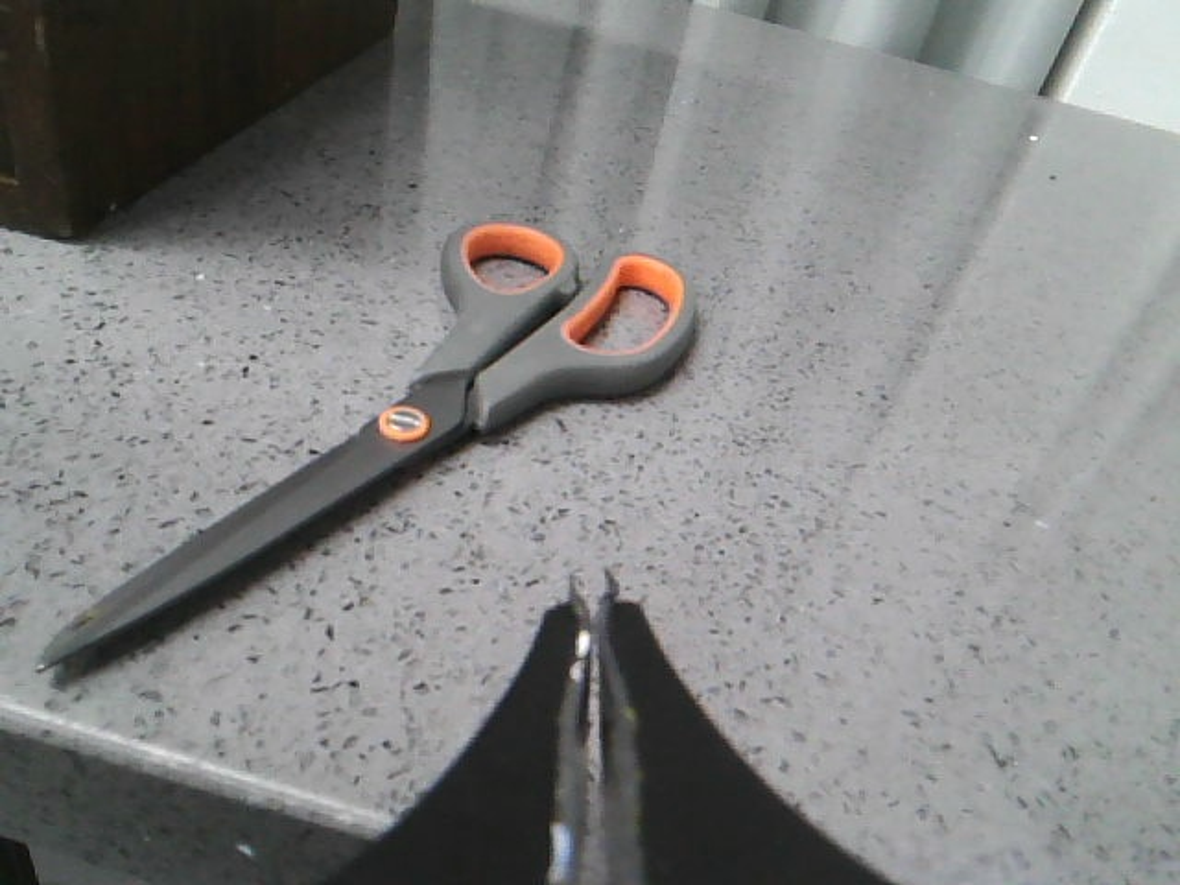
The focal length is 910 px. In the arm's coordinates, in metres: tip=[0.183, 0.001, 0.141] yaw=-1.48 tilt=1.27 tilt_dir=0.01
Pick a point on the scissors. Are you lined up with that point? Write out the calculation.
Scissors: pixel (485, 380)
Spot straight below the gripper: (525, 860)
Offset right in the picture ≈ -0.018 m
Offset up in the picture ≈ 0.119 m
Picture right, in the arm's axes = (cos(yaw), sin(yaw)) = (cos(-1.48), sin(-1.48)) = (0.091, -0.996)
Picture up, in the arm's axes = (-sin(yaw), cos(yaw)) = (0.996, 0.091)
Move = offset right · picture right + offset up · picture up = -0.018 · (0.091, -0.996) + 0.119 · (0.996, 0.091) = (0.117, 0.029) m
New position = tip + move = (0.183, 0.001) + (0.117, 0.029) = (0.300, 0.030) m
Length of the move = √(0.117² + 0.029²) = 0.121 m
Lined up (within 0.02 m)? 0.121 ≥ 0.02, so no
